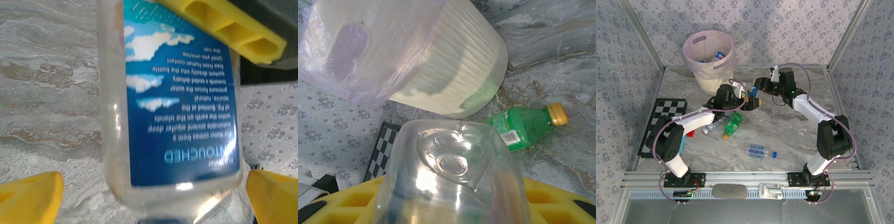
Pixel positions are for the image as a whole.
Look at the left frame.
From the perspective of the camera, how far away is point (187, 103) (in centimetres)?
5.9

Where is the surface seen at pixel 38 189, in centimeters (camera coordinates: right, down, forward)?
(-4.8, 3.3, 7.7)

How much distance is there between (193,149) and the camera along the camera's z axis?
0.193ft

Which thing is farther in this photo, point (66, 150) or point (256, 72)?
point (66, 150)

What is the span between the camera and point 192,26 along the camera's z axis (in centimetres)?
6.3

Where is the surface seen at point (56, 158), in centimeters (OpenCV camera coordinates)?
(-12.0, 5.8, 22.9)

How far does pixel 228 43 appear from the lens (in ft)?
0.21

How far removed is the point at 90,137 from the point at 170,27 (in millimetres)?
243

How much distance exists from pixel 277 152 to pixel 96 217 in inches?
23.67

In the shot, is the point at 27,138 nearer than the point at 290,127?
Yes

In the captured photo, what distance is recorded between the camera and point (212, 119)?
0.202 ft

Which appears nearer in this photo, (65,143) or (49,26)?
(65,143)

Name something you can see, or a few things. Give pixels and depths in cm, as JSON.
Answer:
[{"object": "blue label", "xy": [176, 102], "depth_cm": 5.8}]

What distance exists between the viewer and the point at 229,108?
0.06 meters

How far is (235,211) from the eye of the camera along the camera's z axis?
41.5 centimetres

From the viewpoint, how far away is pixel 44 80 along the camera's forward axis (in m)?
0.27

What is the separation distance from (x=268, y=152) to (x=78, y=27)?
0.66 meters

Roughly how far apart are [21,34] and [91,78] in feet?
0.40
